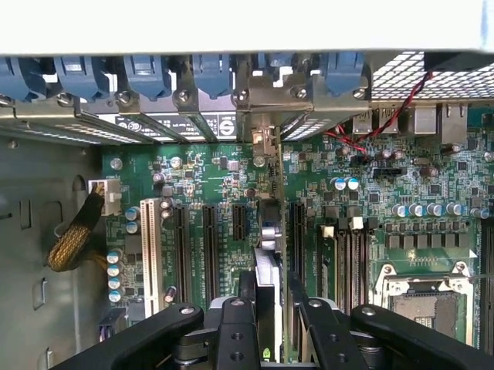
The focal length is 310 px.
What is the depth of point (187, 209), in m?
0.21
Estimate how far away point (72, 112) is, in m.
0.10
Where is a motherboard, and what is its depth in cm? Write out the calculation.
Position in the image: (383, 225)
Endpoints: (106, 227), (482, 227)
Size in the image = 482 - 106 = 376 px
True size ≈ 27.4 cm
Distance from the camera = focal length * true size / size in the image = 310 * 27.4 / 376 = 22.6 cm
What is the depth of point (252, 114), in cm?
11.7
